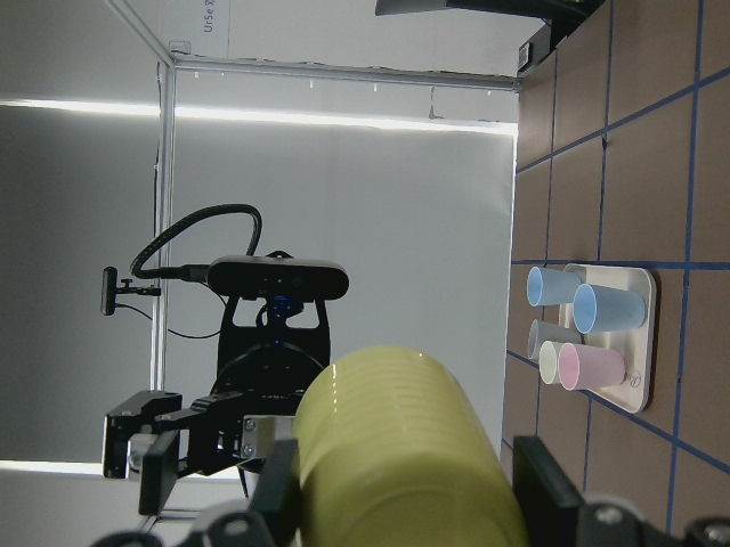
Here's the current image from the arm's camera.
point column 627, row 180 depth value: 86 centimeters
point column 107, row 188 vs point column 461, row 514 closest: Point column 461, row 514
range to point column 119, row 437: 23 centimeters
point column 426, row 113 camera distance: 236 centimeters
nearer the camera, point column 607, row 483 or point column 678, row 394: Point column 678, row 394
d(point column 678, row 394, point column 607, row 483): 26 centimeters
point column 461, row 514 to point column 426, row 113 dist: 238 centimeters
